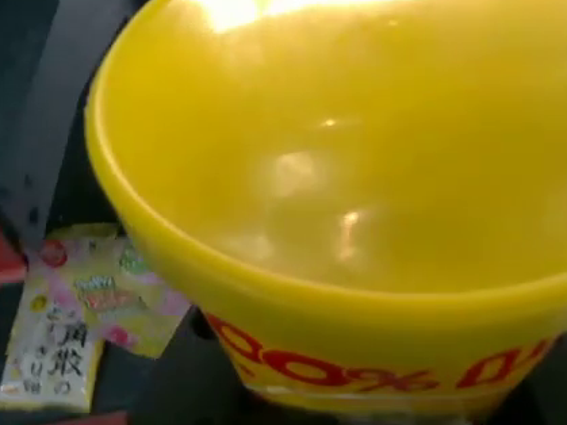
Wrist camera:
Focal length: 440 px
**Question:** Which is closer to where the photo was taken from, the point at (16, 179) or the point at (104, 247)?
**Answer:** The point at (16, 179) is the nearer one.

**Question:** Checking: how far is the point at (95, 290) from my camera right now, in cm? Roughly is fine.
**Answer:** 50 cm from the camera.

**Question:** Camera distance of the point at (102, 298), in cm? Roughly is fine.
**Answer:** The point at (102, 298) sits about 51 cm away.

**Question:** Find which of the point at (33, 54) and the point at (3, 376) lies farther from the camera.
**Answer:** The point at (3, 376) is farther.

